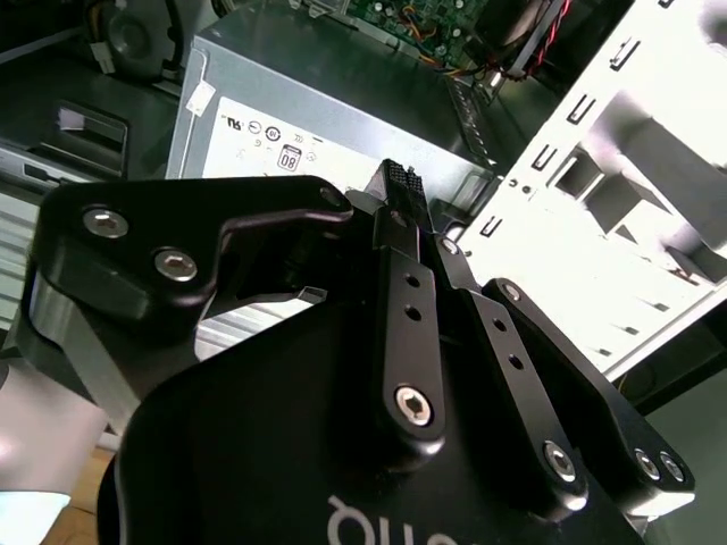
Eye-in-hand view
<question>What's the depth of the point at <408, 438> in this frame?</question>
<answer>That's 2.5 inches.</answer>
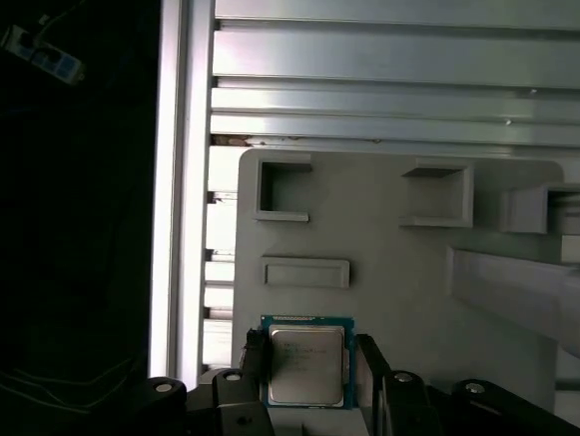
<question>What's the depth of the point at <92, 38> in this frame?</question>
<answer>That's 44.3 inches.</answer>
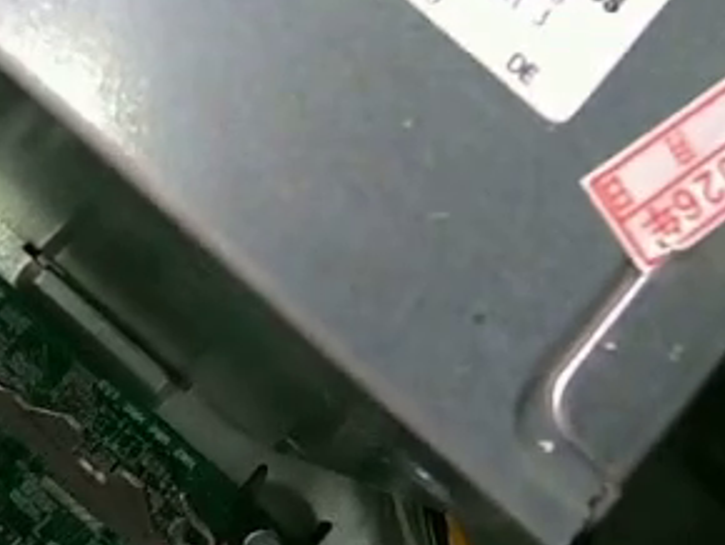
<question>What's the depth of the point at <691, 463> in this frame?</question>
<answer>That's 8.9 inches.</answer>
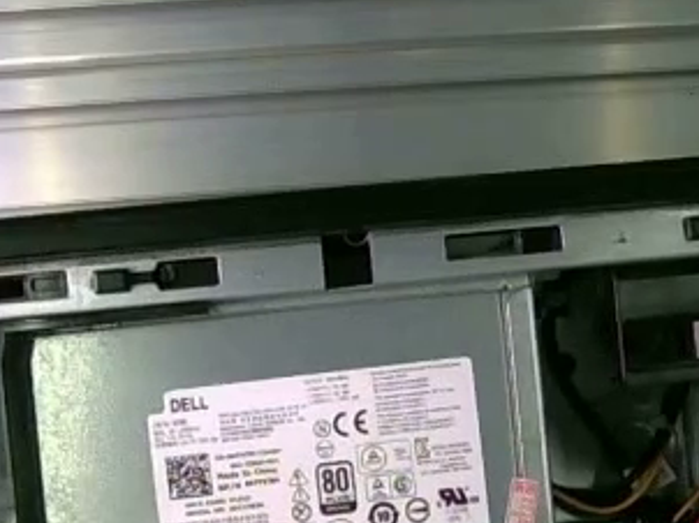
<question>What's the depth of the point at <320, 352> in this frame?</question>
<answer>That's 8.5 inches.</answer>
